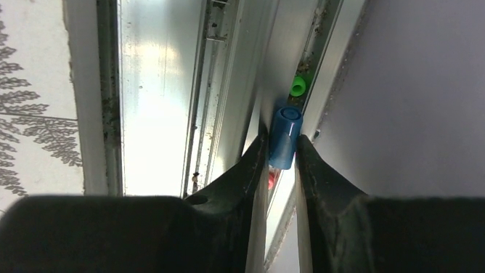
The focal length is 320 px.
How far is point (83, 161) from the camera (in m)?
0.082
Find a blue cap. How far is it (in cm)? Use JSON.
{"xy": [284, 135], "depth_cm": 13.5}
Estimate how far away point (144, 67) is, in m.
0.089
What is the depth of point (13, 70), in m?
0.064
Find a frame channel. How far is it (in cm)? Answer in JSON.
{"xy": [314, 33], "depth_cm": 13.0}
